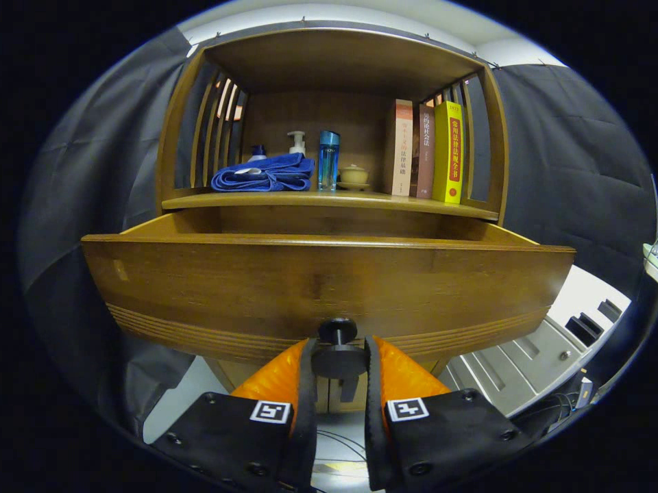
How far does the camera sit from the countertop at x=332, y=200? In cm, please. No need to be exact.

approx. 28 cm

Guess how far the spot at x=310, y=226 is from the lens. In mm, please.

approx. 426 mm

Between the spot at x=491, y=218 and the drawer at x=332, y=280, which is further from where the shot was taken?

the spot at x=491, y=218

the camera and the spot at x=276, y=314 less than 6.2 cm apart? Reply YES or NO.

NO

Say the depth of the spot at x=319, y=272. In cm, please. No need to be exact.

approx. 14 cm

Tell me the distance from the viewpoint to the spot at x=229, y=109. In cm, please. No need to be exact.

approx. 43 cm

